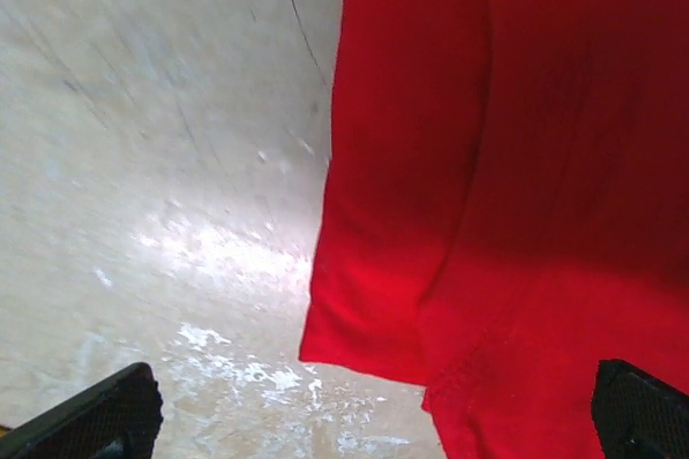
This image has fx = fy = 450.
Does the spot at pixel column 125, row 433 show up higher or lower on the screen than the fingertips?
lower

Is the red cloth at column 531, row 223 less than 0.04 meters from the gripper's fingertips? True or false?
false

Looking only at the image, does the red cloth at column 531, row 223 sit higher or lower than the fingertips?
higher

